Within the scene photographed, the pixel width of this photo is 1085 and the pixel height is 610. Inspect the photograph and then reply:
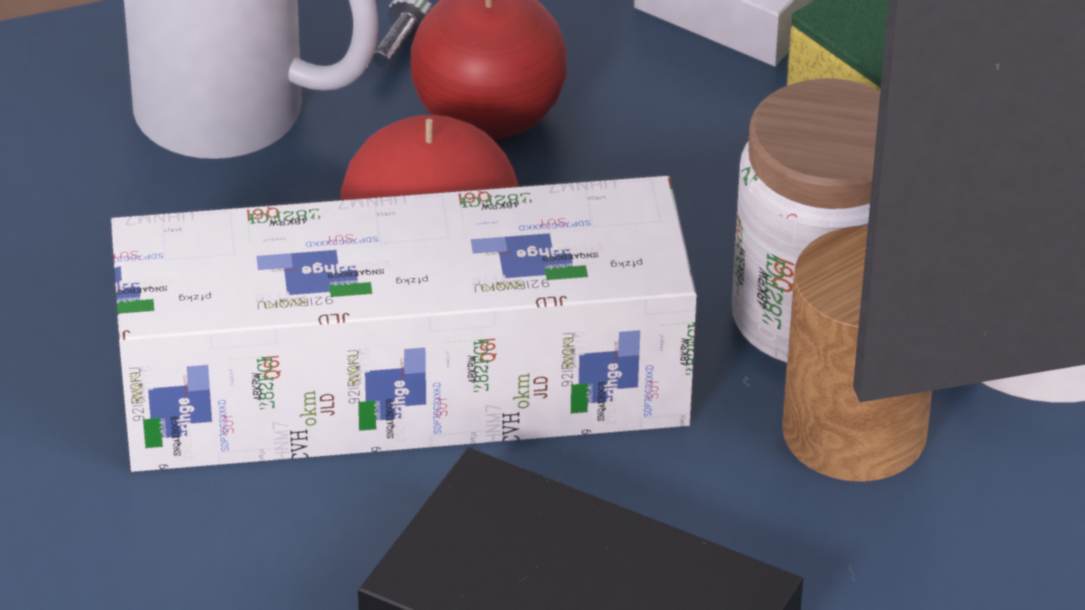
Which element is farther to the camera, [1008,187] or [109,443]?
[109,443]

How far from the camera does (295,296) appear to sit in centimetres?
140.9

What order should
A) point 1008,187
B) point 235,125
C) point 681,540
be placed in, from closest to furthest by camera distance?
point 1008,187 < point 681,540 < point 235,125

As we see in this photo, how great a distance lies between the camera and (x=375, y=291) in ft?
4.632

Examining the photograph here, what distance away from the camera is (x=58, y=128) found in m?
1.582

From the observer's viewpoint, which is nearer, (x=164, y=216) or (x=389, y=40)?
(x=164, y=216)

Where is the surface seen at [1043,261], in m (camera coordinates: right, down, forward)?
(0.171, -0.015, 1.316)

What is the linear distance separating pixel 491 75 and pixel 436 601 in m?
0.269

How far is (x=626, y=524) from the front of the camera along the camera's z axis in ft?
4.537

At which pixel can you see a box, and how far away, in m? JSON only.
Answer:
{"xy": [403, 322], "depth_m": 1.404}

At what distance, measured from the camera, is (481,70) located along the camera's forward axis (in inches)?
60.56

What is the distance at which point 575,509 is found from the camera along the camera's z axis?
1388 mm

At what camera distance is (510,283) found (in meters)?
1.416

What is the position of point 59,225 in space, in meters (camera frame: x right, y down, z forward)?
(-0.192, -0.032, 1.539)

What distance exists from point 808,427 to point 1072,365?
4.68 inches

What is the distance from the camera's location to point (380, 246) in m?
1.429

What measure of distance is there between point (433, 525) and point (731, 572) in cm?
10.8

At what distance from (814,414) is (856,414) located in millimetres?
18
